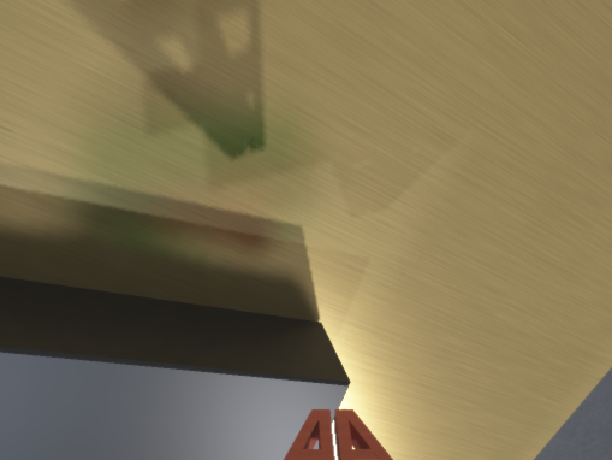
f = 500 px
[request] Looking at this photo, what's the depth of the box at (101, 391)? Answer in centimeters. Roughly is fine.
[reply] 12
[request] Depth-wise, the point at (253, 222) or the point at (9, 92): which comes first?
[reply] point at (9, 92)
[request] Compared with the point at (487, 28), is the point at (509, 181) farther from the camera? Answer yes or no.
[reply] Yes
